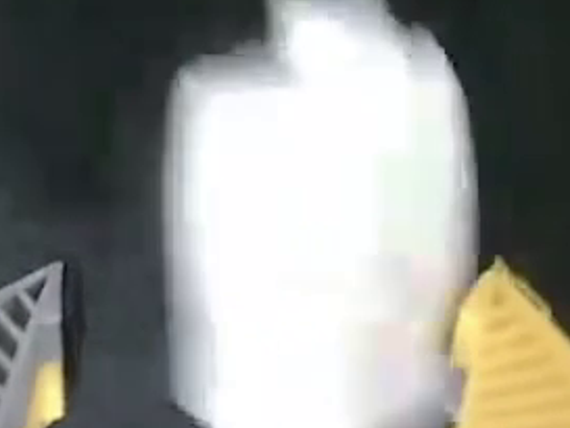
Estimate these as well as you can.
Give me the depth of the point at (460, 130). 12.8 cm
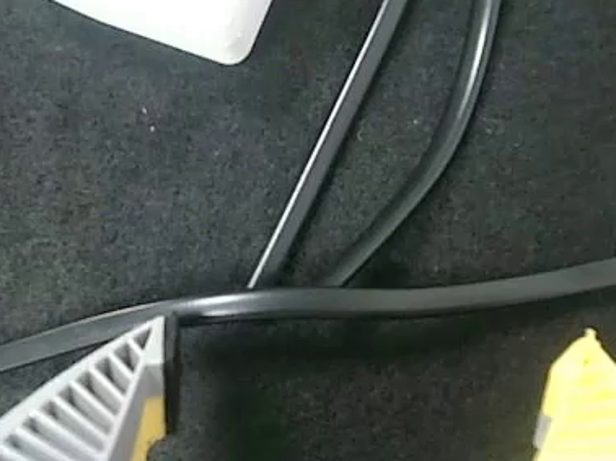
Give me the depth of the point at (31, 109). 14.2 cm
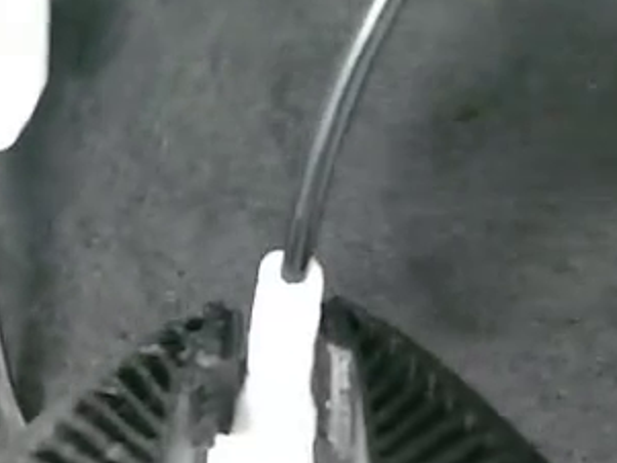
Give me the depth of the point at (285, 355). 12.8 cm
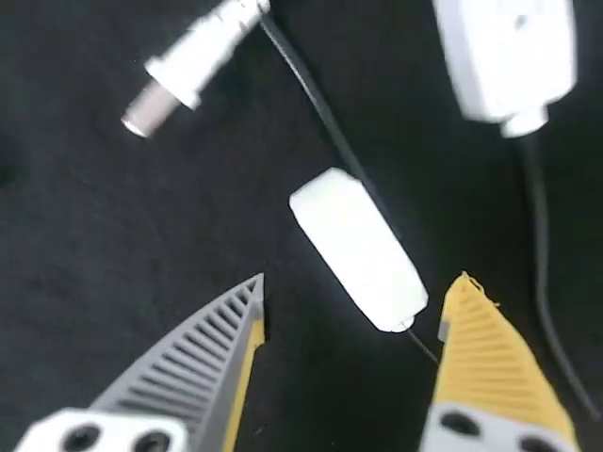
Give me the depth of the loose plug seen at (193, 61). 12.0 cm
